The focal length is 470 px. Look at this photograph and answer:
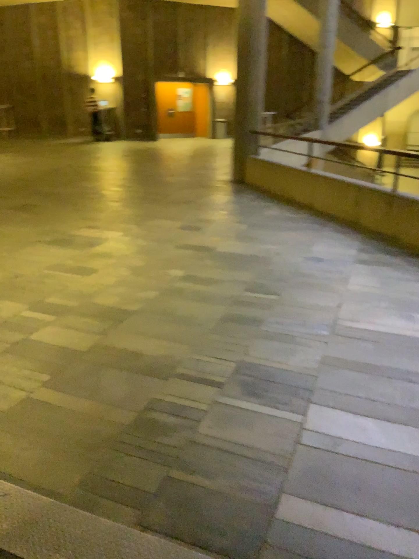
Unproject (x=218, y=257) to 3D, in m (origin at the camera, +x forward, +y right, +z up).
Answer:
(4.38, 0.09, 0.15)

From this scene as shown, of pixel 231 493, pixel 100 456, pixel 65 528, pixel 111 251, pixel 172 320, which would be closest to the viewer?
pixel 65 528

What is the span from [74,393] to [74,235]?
2.81 m

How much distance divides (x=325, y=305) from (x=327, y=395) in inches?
44.5

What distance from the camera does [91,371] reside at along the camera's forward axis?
2580 mm

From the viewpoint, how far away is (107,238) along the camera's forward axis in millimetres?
4859

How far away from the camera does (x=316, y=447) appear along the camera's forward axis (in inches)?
80.4

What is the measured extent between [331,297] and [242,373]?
1304mm

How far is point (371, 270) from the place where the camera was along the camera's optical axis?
414 centimetres

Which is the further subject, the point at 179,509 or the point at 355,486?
the point at 355,486

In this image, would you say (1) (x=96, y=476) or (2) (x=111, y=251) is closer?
(1) (x=96, y=476)

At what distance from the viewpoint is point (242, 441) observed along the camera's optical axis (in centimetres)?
208

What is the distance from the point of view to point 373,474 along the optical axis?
1.90 metres

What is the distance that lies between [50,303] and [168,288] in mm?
888

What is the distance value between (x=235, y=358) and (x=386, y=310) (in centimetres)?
132

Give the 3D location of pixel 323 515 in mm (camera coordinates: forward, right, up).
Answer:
(1713, 419, -886)

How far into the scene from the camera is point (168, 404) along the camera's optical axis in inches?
91.5

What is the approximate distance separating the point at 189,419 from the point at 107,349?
2.69 feet

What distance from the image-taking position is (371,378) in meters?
2.56

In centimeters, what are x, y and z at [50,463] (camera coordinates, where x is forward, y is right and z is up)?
(194, -66, -79)

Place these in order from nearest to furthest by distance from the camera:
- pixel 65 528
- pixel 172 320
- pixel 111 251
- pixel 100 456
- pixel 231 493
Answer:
pixel 65 528 → pixel 231 493 → pixel 100 456 → pixel 172 320 → pixel 111 251

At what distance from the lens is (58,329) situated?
3.03m

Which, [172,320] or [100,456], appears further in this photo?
[172,320]
